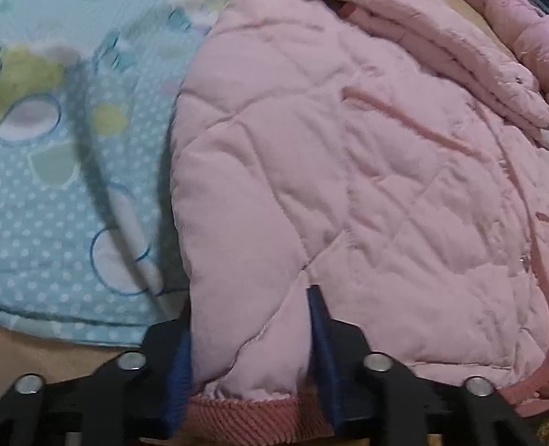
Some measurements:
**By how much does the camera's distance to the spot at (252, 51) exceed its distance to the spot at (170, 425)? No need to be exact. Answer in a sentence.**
The spot at (252, 51) is farther by 121 mm.

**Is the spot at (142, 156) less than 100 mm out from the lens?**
No

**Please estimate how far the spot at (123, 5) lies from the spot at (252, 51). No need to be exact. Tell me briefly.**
About 122 mm.

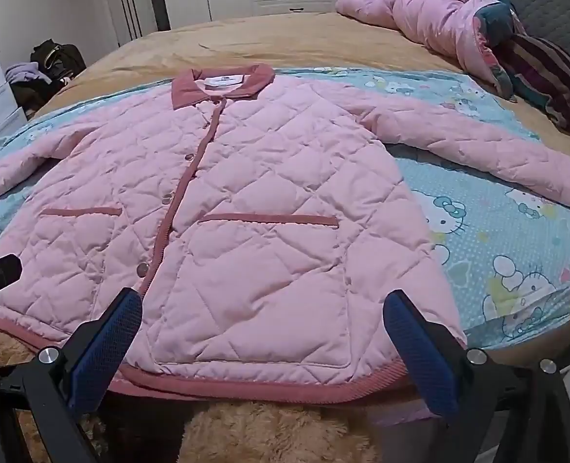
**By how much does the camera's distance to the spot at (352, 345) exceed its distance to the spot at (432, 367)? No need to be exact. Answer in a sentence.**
The spot at (352, 345) is farther by 102 mm.

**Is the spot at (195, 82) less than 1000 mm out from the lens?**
Yes

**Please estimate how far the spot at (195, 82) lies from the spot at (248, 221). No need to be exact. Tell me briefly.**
About 478 mm.

